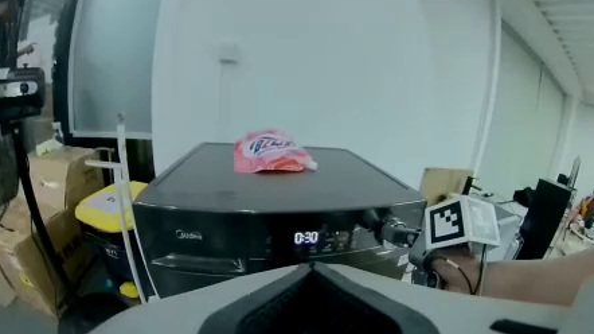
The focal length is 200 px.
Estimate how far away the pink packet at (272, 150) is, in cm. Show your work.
Real size ≈ 19.6 cm
Endpoints: (234, 150), (304, 150)
Size in the image = 304 - 234 = 70 px
Distance from the camera = focal length · real size / size in the image = 200 · 19.6 / 70 = 56.0 cm
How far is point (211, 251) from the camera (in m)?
0.314
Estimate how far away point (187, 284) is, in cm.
32.3
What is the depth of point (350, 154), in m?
0.778
